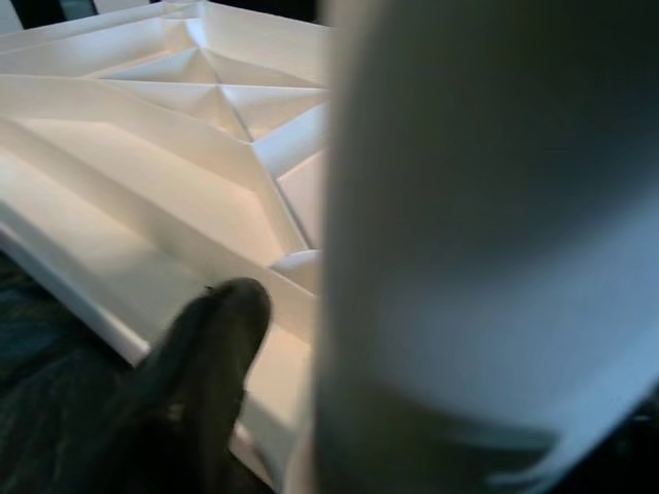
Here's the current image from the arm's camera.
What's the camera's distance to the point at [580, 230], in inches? Approx. 4.4 inches.
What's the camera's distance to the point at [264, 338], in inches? Approx. 3.8 inches.
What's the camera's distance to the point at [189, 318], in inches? Approx. 3.0 inches.
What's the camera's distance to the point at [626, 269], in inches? Approx. 4.3 inches.
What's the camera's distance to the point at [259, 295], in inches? Approx. 3.8 inches.
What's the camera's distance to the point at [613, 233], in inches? Approx. 4.3 inches.
